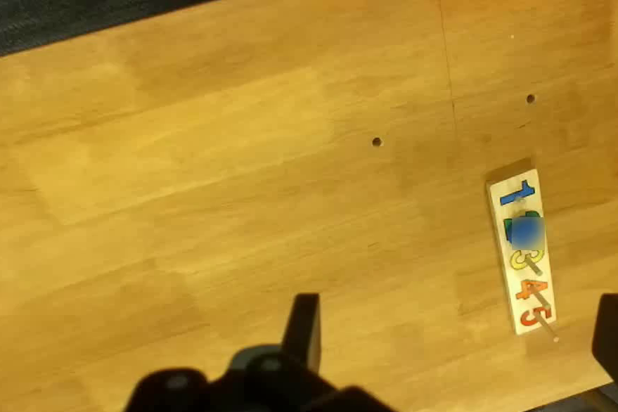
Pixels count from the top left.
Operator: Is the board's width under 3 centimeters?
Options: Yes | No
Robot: No
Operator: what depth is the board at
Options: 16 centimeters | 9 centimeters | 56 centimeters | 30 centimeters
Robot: 56 centimeters
